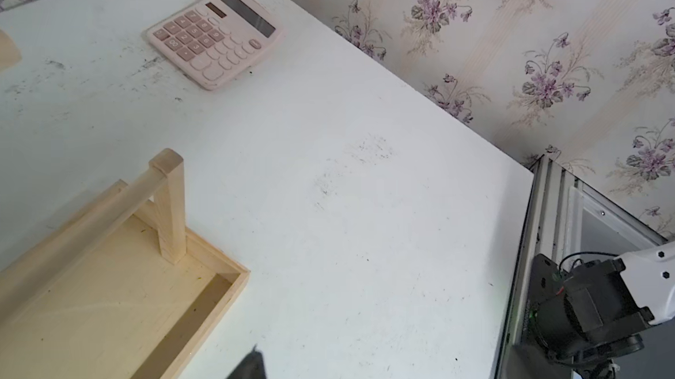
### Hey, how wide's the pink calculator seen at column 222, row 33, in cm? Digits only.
14.7

